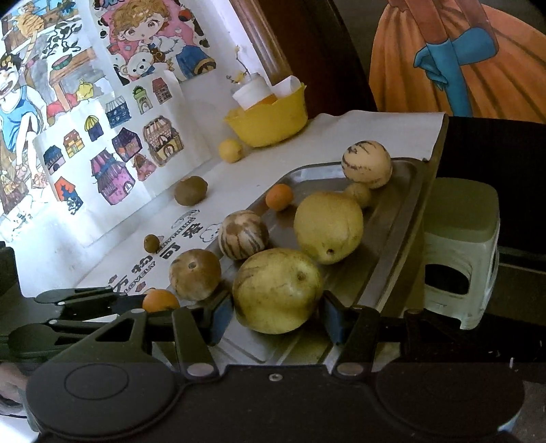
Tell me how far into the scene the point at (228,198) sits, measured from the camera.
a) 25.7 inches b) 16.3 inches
b) 16.3 inches
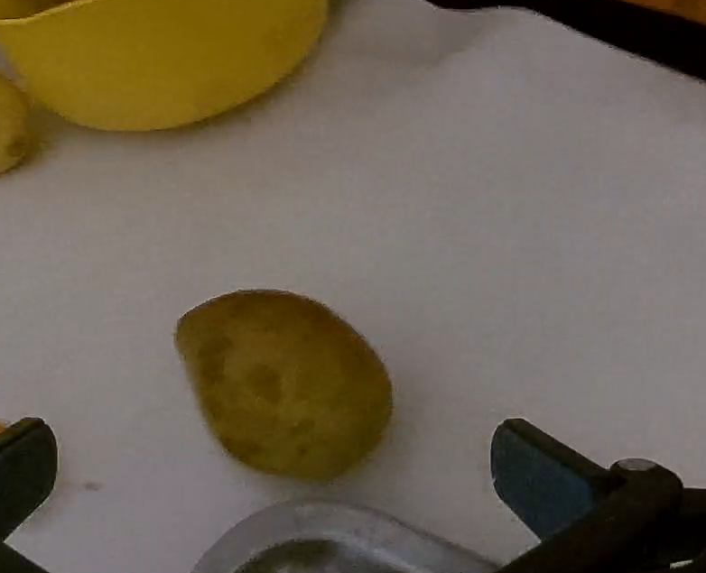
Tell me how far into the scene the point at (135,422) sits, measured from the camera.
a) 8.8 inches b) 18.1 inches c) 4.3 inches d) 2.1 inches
a) 8.8 inches
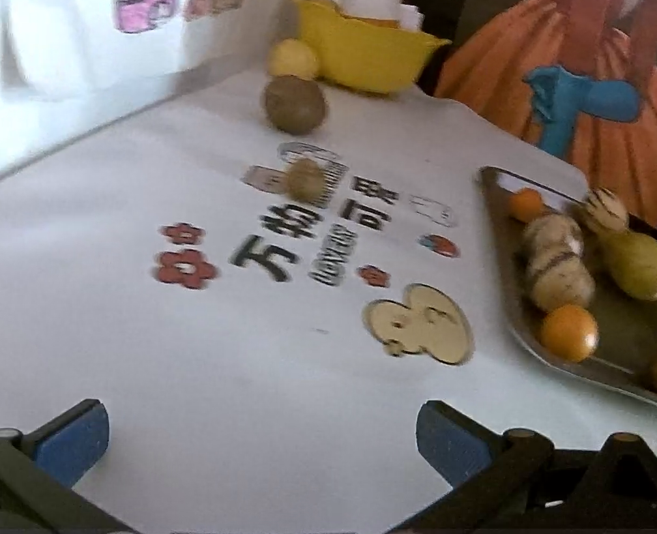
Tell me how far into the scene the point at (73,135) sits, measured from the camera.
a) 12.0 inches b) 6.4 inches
a) 12.0 inches
